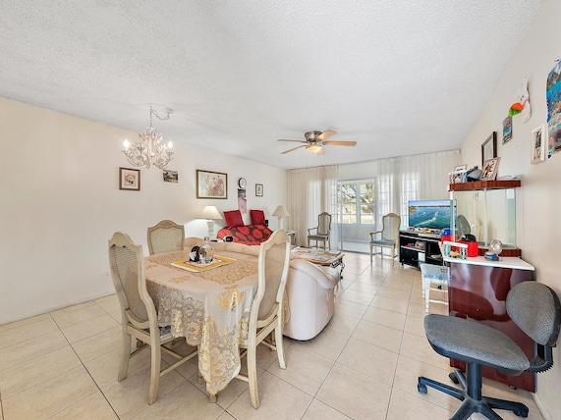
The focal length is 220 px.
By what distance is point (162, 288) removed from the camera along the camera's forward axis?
4.87 feet

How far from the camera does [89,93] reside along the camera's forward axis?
7.25 feet

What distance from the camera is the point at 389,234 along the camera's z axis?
17.2ft

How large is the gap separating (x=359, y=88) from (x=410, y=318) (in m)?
2.60

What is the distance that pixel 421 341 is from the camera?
2149mm

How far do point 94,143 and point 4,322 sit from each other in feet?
7.60

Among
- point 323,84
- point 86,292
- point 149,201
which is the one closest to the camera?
point 323,84

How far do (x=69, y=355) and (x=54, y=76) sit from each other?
254 centimetres

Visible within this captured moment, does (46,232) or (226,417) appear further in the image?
(46,232)

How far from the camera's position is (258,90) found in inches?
88.8

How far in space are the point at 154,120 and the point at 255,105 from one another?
1514mm

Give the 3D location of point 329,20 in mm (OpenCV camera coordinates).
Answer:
(307, -1215, 1404)

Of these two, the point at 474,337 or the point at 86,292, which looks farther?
the point at 86,292

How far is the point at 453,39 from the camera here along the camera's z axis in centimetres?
163

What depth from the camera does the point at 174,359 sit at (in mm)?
1829

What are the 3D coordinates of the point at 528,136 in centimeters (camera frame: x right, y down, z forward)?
(175, -52, 164)

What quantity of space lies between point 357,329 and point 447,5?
8.80ft

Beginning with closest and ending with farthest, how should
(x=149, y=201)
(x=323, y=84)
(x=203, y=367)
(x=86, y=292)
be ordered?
1. (x=203, y=367)
2. (x=323, y=84)
3. (x=86, y=292)
4. (x=149, y=201)

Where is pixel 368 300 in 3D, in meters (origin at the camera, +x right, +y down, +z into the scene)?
(1.19, 1.24, 3.03)

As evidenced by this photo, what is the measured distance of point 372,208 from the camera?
6057 mm

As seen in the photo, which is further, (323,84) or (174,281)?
(323,84)

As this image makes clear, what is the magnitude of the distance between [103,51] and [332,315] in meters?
3.31

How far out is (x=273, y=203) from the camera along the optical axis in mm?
6493
